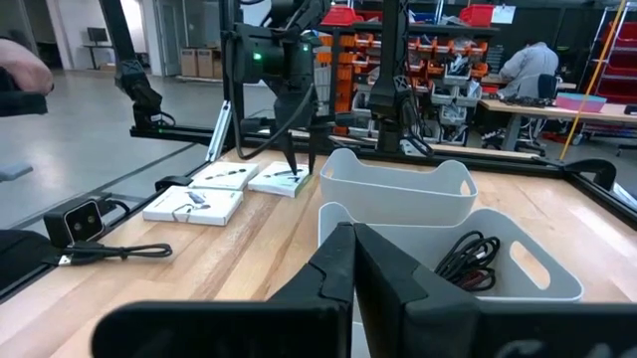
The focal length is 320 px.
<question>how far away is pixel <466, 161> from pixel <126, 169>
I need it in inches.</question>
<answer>approx 101 inches</answer>
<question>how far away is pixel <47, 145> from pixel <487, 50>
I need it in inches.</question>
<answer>approx 141 inches</answer>
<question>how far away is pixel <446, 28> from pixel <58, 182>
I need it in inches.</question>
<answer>approx 108 inches</answer>
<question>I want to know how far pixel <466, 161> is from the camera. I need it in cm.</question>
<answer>Close to 68 centimeters.</answer>
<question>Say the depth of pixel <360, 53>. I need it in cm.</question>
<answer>Around 219 centimeters.</answer>
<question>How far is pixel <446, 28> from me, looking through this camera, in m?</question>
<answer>1.84 meters.</answer>
